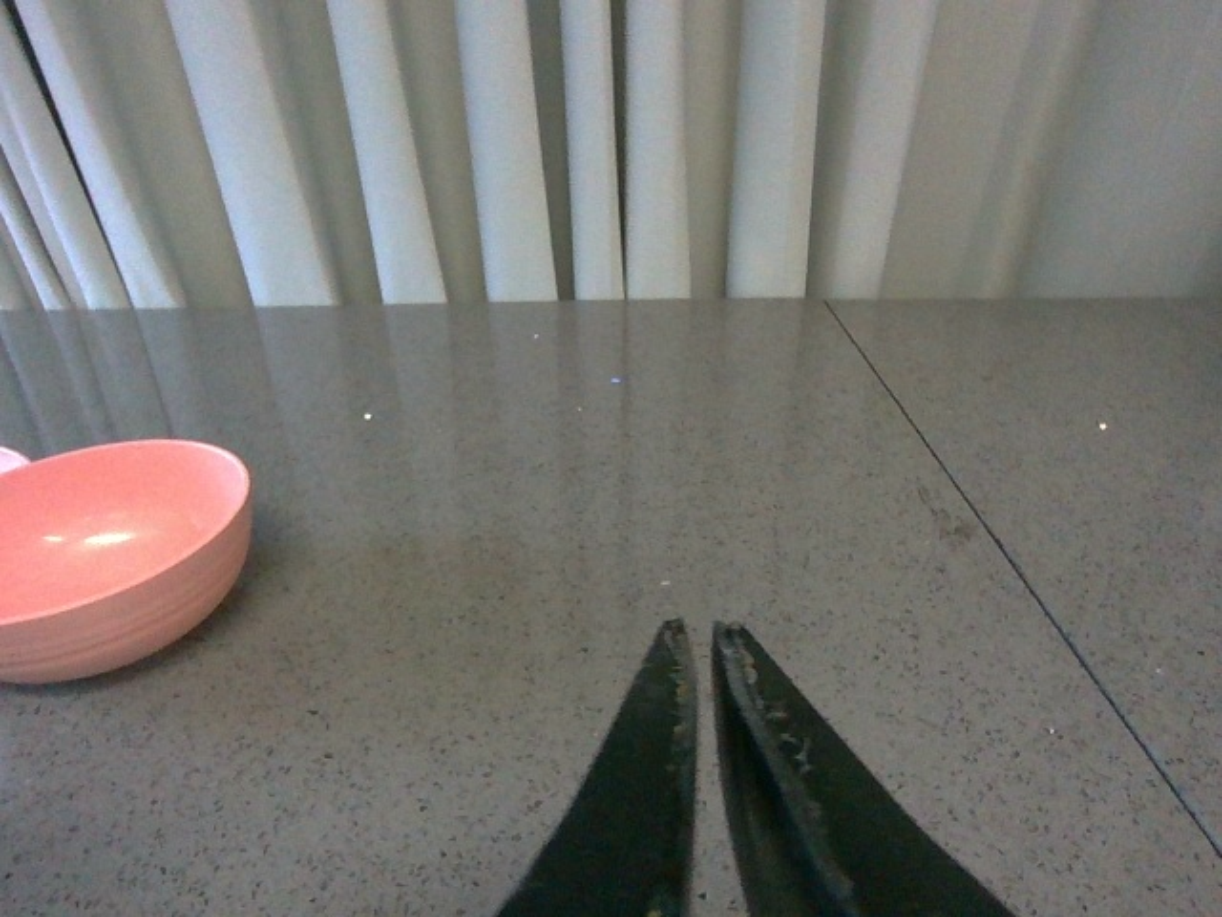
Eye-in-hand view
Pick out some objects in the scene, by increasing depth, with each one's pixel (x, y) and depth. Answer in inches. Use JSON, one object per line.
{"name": "pink bowl", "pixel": [109, 554], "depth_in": 14.4}
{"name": "white curtain", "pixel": [155, 153], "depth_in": 26.7}

